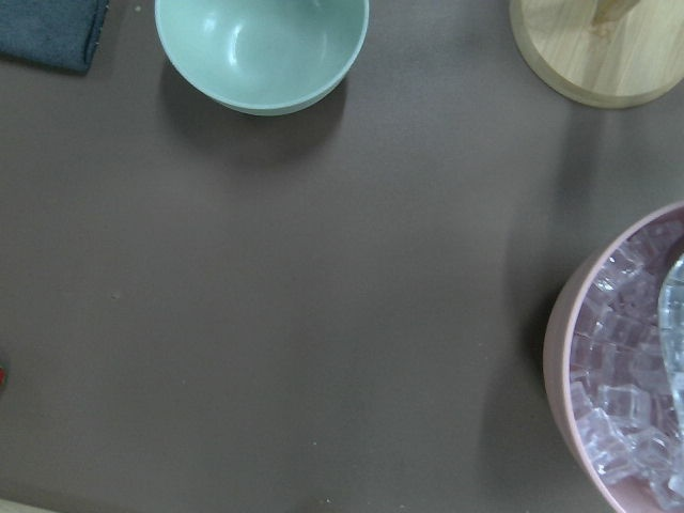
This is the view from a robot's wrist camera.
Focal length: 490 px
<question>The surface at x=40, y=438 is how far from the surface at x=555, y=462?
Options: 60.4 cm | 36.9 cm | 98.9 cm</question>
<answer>36.9 cm</answer>
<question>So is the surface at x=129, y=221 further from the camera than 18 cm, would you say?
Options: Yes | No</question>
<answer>Yes</answer>
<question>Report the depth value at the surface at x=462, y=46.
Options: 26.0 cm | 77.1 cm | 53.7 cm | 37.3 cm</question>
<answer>37.3 cm</answer>
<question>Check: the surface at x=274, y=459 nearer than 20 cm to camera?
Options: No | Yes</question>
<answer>No</answer>
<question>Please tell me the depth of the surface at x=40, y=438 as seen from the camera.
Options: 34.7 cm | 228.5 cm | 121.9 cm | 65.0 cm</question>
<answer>34.7 cm</answer>
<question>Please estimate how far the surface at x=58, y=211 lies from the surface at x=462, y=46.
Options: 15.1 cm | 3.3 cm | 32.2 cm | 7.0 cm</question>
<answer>32.2 cm</answer>
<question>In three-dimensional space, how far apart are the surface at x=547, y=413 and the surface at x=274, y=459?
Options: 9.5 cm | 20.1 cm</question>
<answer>20.1 cm</answer>
